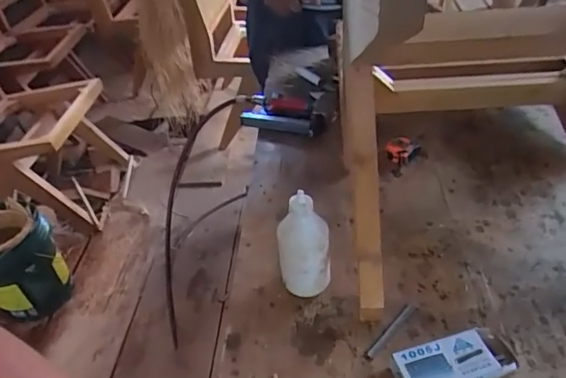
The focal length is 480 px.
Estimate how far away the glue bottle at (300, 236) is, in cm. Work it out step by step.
Edges: (300, 189), (306, 297)
Actual size: about 15.6 cm
Apparent size = sqrt((306 - 300)^2 + (297 - 189)^2) = 108 px
Depth = focal length * actual size / apparent size = 480 * 15.6 / 108 = 69.3 cm
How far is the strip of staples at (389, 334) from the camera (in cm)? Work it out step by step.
Edges: (413, 304), (366, 359)
Actual size: about 10.1 cm
Apparent size = sqrt((413 - 366)^2 + (359 - 304)^2) = 72 px
Depth = focal length * actual size / apparent size = 480 * 10.1 / 72 = 67.3 cm
